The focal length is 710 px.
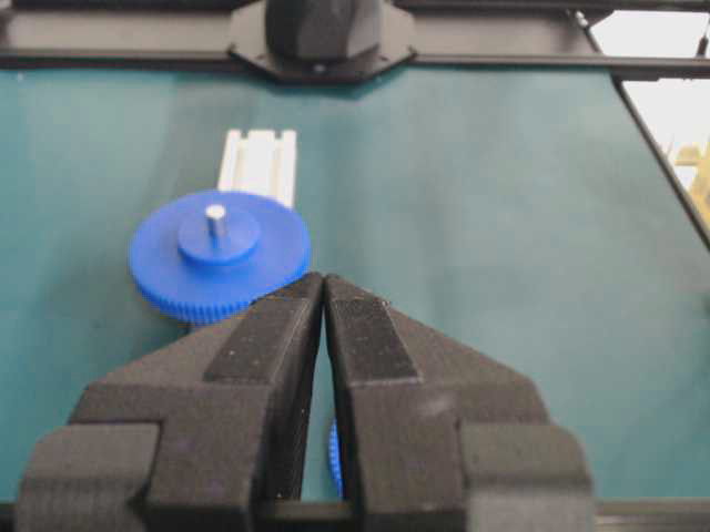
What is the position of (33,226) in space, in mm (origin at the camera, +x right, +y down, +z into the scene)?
(-260, -29, 595)

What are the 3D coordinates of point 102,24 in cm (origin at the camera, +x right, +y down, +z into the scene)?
(-29.7, -29.4, 87.3)

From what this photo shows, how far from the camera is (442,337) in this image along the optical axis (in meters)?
0.116

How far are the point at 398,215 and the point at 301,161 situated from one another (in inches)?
5.11

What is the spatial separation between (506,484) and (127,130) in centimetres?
72.0

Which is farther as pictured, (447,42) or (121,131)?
(447,42)

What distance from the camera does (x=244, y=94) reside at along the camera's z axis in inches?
31.92

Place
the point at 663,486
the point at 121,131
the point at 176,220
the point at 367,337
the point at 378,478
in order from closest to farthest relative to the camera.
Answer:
1. the point at 378,478
2. the point at 367,337
3. the point at 663,486
4. the point at 176,220
5. the point at 121,131

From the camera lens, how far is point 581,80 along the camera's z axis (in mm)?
849

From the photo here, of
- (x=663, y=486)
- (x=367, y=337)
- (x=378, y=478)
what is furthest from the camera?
(x=663, y=486)

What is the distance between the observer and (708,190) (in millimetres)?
628

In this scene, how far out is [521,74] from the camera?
849 millimetres

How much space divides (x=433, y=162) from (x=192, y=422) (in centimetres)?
61.1

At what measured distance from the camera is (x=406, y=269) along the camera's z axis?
549 millimetres

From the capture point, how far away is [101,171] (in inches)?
26.20

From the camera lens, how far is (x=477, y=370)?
0.101 metres

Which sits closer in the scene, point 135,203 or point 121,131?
point 135,203

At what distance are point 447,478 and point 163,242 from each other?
1.378 feet

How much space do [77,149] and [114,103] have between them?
110 mm

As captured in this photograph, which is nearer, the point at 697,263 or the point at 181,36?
the point at 697,263

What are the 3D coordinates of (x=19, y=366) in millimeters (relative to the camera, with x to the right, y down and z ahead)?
(-211, 69, 460)

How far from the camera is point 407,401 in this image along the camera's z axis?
9.3cm

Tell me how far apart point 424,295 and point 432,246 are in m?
0.062
